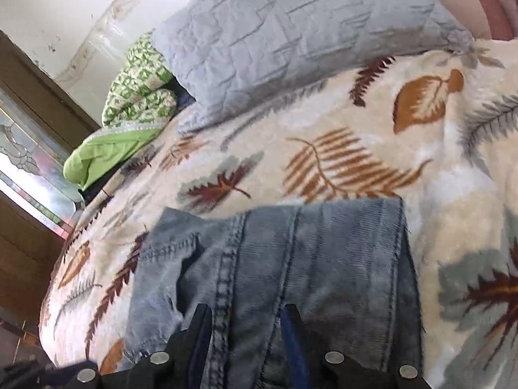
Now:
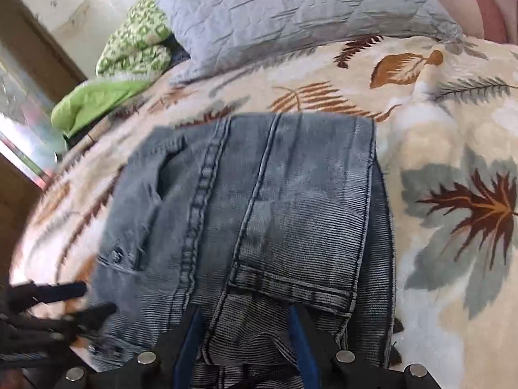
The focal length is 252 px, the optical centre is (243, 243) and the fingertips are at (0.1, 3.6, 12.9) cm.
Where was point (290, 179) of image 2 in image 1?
[313, 292]
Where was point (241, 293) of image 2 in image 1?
out of view
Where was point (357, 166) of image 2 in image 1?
[382, 266]
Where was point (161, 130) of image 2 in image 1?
[173, 217]
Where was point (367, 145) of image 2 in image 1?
[393, 238]
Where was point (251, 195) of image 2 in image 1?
[272, 311]
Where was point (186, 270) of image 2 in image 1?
out of view
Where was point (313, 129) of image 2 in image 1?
[335, 226]
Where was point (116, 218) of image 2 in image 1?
[138, 320]
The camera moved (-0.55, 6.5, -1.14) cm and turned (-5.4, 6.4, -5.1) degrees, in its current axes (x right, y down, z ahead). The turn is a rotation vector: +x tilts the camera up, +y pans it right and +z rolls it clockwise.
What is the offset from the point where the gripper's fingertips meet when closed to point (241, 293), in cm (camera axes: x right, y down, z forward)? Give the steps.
Match in image 1: out of view, so can't triangulate
Depth ≈ 12.4 cm
Right of the camera = (x - centre x) × depth / focal length = (241 - 243) × 12.4 / 252 = -0.1 cm
Down from the camera = (y - centre y) × depth / focal length = (293 - 243) × 12.4 / 252 = 2.5 cm
Offset = (right, down, depth) - fingertips = (-0.1, 2.5, 12.4) - (0.1, 3.6, 12.9) = (-0.2, -1.1, -0.5) cm
Is that point where the fingertips would close? maybe
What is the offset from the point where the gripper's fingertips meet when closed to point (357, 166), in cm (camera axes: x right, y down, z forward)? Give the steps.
Match in image 1: (382, 266)
Lens distortion: too large to triangulate
Depth ≈ 14.2 cm
Right of the camera ≈ 7.2 cm
Down from the camera ≈ -4.9 cm
Offset = (right, down, depth) - fingertips = (7.2, -4.9, 14.2) - (0.1, 3.6, 12.9) = (7.1, -8.5, 1.3) cm
Is that point where the fingertips would close? no
